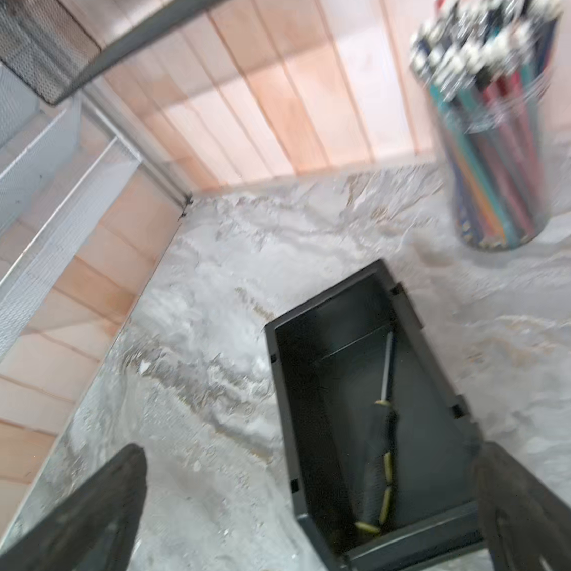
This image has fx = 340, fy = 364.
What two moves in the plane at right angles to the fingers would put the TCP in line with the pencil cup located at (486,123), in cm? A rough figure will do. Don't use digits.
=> Twelve centimetres to the right; six centimetres up
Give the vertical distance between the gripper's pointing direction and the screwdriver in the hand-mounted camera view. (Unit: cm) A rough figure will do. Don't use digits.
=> Sixteen centimetres down
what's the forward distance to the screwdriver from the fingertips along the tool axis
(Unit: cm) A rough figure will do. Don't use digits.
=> Ten centimetres
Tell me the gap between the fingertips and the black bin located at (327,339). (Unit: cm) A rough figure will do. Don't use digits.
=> Twenty-three centimetres
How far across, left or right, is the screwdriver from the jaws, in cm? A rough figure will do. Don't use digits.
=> Five centimetres to the right
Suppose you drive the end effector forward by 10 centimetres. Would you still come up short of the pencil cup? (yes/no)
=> Yes
